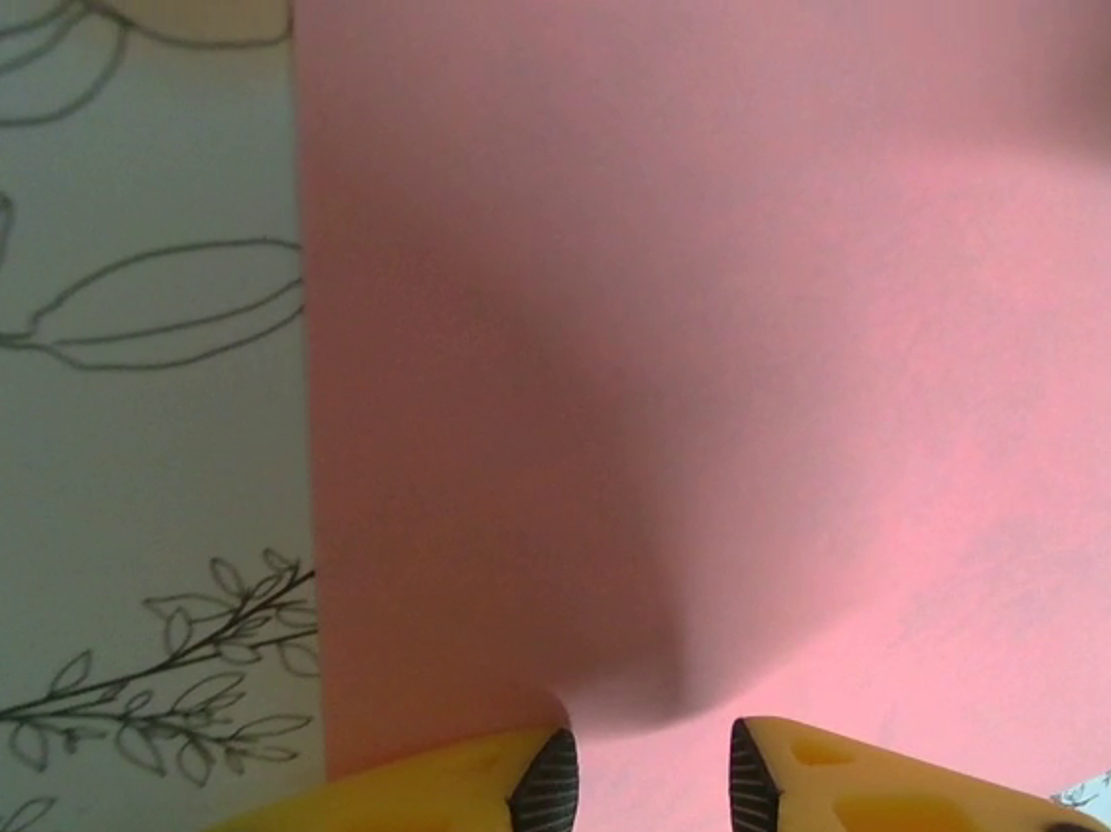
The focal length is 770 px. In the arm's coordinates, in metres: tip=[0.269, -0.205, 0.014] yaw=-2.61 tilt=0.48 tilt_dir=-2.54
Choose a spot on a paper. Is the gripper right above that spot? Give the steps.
Paper: at (159, 621)
Going straight down, the gripper lands at: (634, 734)
Offset right in the picture ~ -0.045 m
Offset up in the picture ~ 0.032 m
Picture right, in the arm's axes = (cos(yaw), sin(yaw)) = (cos(-2.61), sin(-2.61)) = (-0.862, -0.507)
Picture up, in the arm's axes = (-sin(yaw), cos(yaw)) = (0.507, -0.862)
Move = offset right * picture right + offset up * picture up = -0.045 * (-0.862, -0.507) + 0.032 * (0.507, -0.862) = (0.055, -0.005) m
Target = tip + move = (0.269, -0.205) + (0.055, -0.005) = (0.324, -0.210) m
Distance to move = sqrt(0.055**2 + (-0.005)**2) = 0.055 m
Lined up (within 0.02 m)? 0.055 >= 0.02, so no
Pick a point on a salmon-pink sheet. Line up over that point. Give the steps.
Salmon-pink sheet: at (784, 350)
Going straight down, the gripper lands at: (634, 734)
Offset right in the picture ~ 0.018 m
Offset up in the picture ~ 0.049 m
Picture right, in the arm's axes = (cos(yaw), sin(yaw)) = (cos(-2.61), sin(-2.61)) = (-0.862, -0.507)
Picture up, in the arm's axes = (-sin(yaw), cos(yaw)) = (0.507, -0.862)
Move = offset right * picture right + offset up * picture up = 0.018 * (-0.862, -0.507) + 0.049 * (0.507, -0.862) = (0.009, -0.051) m
Target = tip + move = (0.269, -0.205) + (0.009, -0.051) = (0.278, -0.256) m
Distance to move = sqrt(0.009**2 + (-0.051)**2) = 0.052 m
Lined up already (within 0.02 m)? 0.052 >= 0.02, so no
